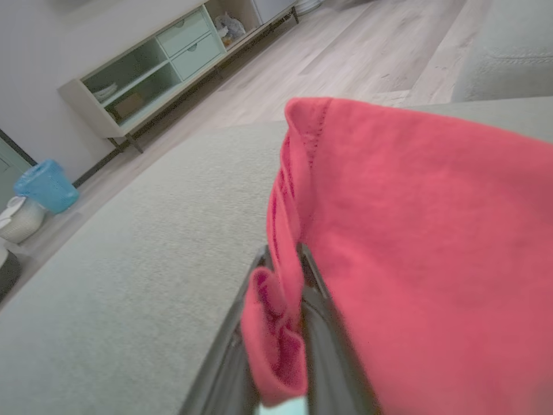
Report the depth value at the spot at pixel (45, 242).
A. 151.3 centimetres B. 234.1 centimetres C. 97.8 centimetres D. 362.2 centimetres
A

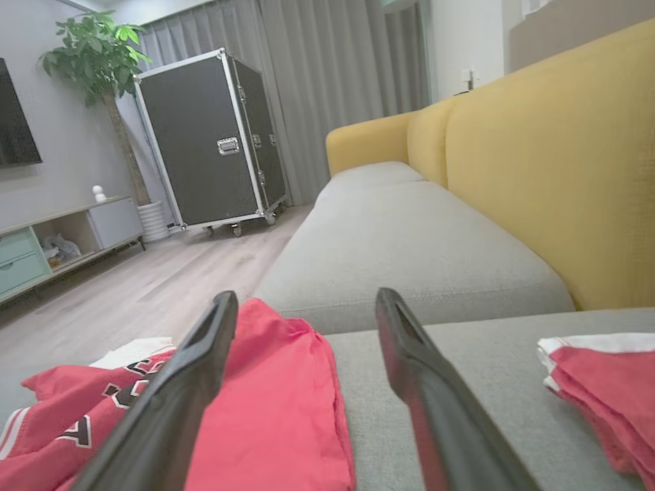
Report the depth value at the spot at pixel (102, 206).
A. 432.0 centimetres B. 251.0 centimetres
B

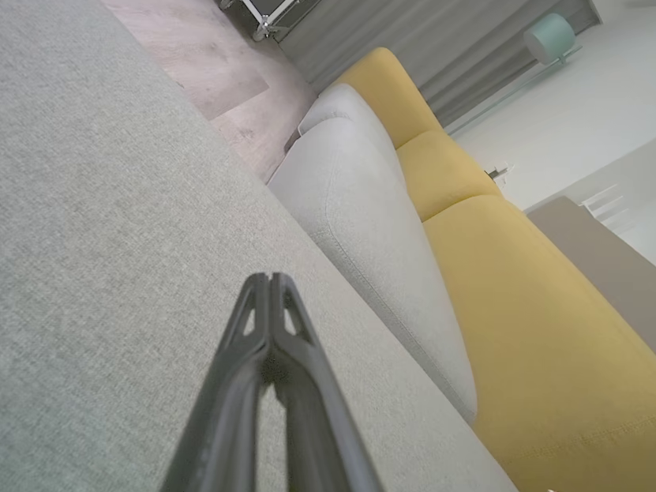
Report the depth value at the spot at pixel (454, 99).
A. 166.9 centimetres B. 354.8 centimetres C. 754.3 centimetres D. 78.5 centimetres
B

